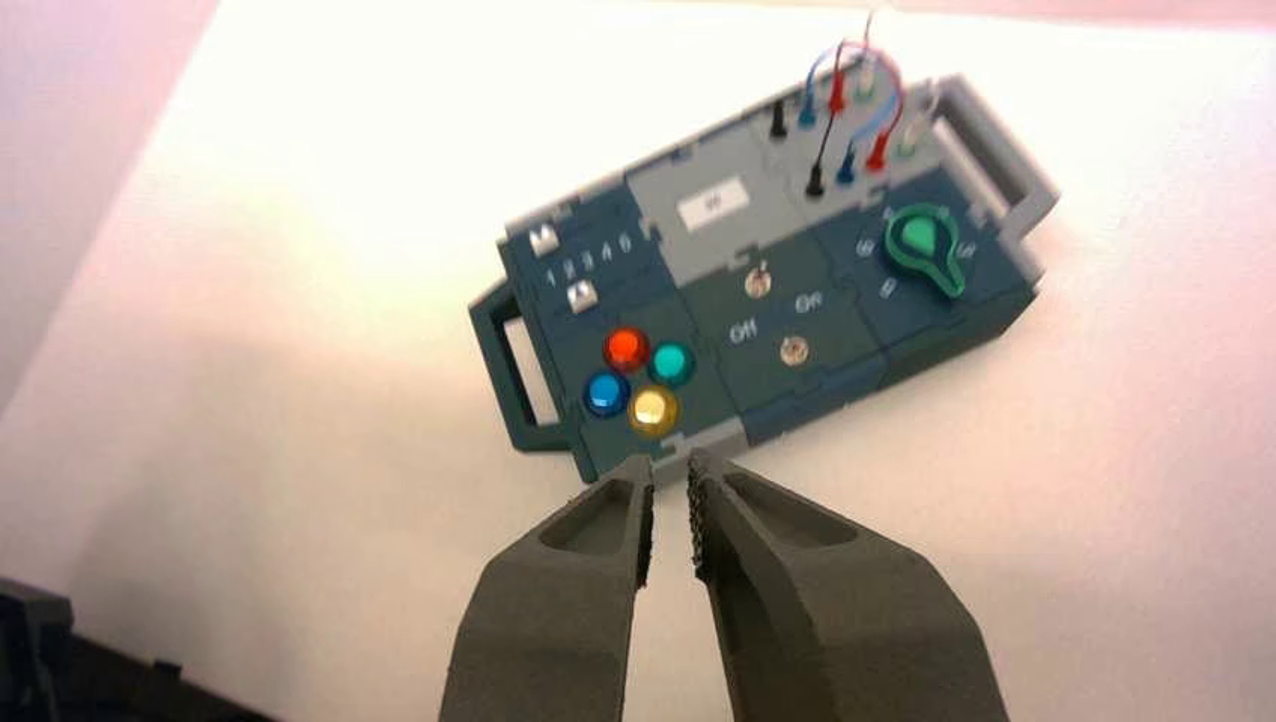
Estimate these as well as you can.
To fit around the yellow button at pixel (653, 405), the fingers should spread 0.03 m.
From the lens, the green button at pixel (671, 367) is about 0.42 m away.
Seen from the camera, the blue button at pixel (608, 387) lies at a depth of 0.42 m.
